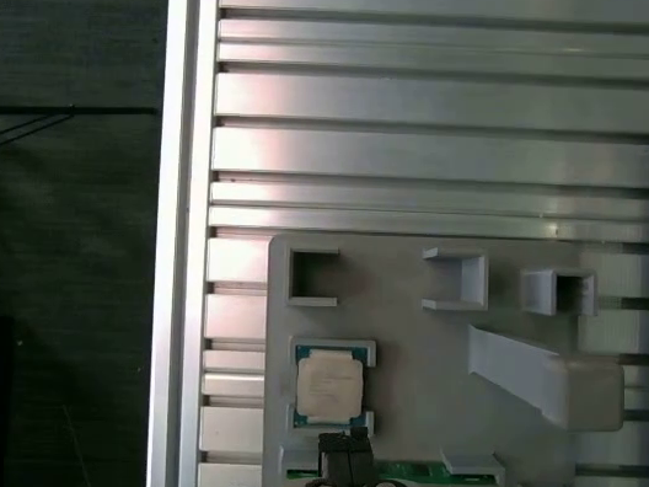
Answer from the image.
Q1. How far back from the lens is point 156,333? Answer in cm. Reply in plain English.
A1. The camera sees point 156,333 at a depth of 34.2 cm.

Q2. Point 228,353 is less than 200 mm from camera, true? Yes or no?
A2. no

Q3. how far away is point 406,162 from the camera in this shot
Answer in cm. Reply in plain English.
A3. Along the camera's viewing axis, point 406,162 is 35.4 cm out.

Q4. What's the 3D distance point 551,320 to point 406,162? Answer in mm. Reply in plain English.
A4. Taking depth into account, point 551,320 and point 406,162 are 151 mm apart.

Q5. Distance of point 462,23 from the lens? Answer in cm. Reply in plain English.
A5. The range from the camera to point 462,23 is 36.2 cm.

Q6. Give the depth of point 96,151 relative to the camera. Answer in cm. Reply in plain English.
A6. The camera sees point 96,151 at a depth of 122.1 cm.

